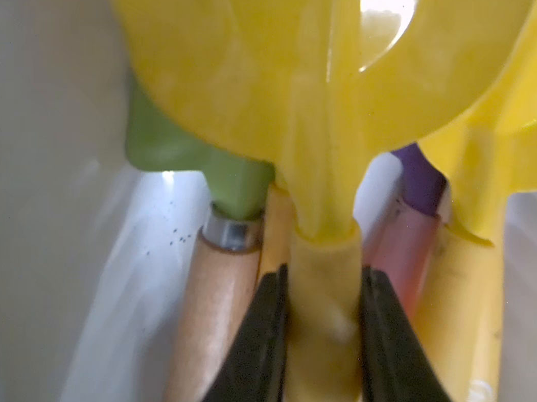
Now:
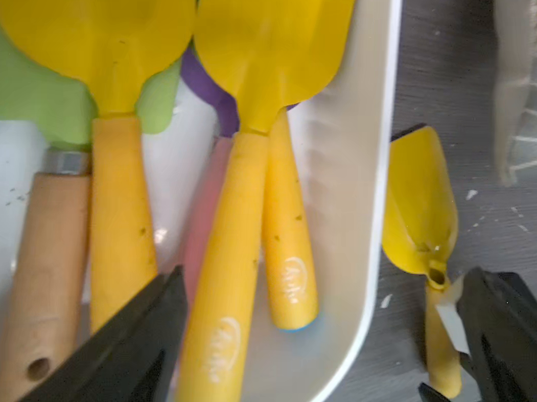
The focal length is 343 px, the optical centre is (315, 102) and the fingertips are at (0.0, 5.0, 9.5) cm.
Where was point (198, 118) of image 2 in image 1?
[379, 166]
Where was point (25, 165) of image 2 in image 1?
[189, 207]
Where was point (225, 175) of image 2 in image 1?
[421, 279]
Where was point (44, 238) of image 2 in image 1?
[208, 318]
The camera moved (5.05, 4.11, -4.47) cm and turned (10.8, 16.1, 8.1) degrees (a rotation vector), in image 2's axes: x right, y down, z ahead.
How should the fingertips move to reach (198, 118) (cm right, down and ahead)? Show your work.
In image 1: (379, 166)
Lens distortion: small
With the camera's turn undone = (379, 166) rotated by (-10.8, -16.1, -8.1) degrees = (296, 231)
Parallax in y = 231 - 118 = 113 px
Pixels from centre = 231 - 102 = 129 px
Depth = (focal length * move down - pixels from centre * move ahead) / parallax = (343 * 4.11 - 129 * (-4.47)) / 113 = (1409.73 - (-576.63)) / 113 = 1986.36 / 113 = 17.6 cm
Right of the camera = (x - centre x) * depth / focal length = (198 - 315) * 17.6 / 343 = -6.0 cm
Down from the camera = (y - centre y) * depth / focal length = (118 - 102) * 17.6 / 343 = 0.8 cm
Offset = (right, down, depth) - fingertips = (-6.0, 0.8, 17.6) - (0.0, 5.0, 9.5) = (-6.0, -4.2, 8.1) cm
Would the fingertips close on that exact spot? no
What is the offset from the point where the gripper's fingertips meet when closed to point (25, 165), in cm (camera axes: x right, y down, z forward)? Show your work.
In image 1: (189, 207)
Lens distortion: small
With the camera's turn undone = (189, 207) rotated by (-10.8, -16.1, -8.1) degrees = (71, 339)
Parallax in y = 339 - 165 = 174 px
Pixels from centre = 339 - 102 = 237 px
Depth = (focal length * move down - pixels from centre * move ahead) / parallax = (343 * 4.11 - 237 * (-4.47)) / 174 = (1409.73 - (-1059.39)) / 174 = 2469.12 / 174 = 14.2 cm
Right of the camera = (x - centre x) * depth / focal length = (25 - 315) * 14.2 / 343 = -12.0 cm
Down from the camera = (y - centre y) * depth / focal length = (165 - 102) * 14.2 / 343 = 2.6 cm
Offset = (right, down, depth) - fingertips = (-12.0, 2.6, 14.2) - (0.0, 5.0, 9.5) = (-12.0, -2.4, 4.7) cm
Would the fingertips close on that exact spot? no
